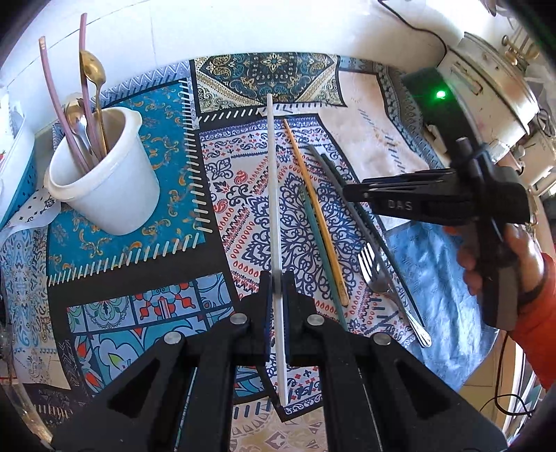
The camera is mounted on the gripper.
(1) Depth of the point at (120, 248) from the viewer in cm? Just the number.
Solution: 16.7
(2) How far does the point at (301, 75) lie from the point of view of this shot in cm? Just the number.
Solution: 28.8
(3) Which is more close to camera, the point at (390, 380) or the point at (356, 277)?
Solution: point at (390, 380)
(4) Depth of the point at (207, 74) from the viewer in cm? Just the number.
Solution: 23.9
